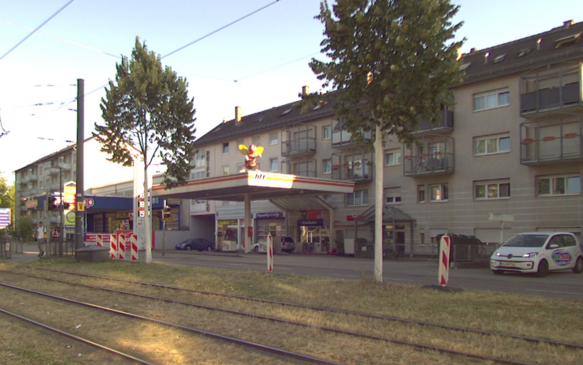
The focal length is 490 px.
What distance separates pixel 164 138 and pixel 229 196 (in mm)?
22525

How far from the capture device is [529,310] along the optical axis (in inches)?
338

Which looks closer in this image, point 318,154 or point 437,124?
point 437,124

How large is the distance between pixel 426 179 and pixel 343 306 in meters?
30.1

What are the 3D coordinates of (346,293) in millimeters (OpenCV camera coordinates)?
(1170, 2338, 10807)

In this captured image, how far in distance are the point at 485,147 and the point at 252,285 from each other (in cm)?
2767

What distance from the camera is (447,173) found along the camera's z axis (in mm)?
36837

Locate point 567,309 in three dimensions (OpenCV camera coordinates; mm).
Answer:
(4485, 2048, 8727)

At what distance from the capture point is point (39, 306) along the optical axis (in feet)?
28.9

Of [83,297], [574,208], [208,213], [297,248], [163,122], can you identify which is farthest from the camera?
[208,213]

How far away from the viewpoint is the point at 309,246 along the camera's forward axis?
44785 millimetres

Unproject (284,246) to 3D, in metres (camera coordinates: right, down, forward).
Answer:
(-0.68, 5.44, 42.98)

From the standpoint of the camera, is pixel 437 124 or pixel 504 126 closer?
pixel 437 124

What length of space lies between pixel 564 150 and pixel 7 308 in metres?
32.5

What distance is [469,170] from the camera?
3606 cm

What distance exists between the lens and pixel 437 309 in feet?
29.1

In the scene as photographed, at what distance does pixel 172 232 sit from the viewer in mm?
55807

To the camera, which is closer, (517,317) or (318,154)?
(517,317)

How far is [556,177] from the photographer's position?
32825 millimetres

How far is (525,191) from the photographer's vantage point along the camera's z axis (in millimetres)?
33610

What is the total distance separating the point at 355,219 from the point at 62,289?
95.7ft

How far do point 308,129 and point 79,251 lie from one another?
29.2 metres

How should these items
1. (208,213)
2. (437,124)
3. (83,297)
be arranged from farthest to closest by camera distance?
(208,213)
(437,124)
(83,297)
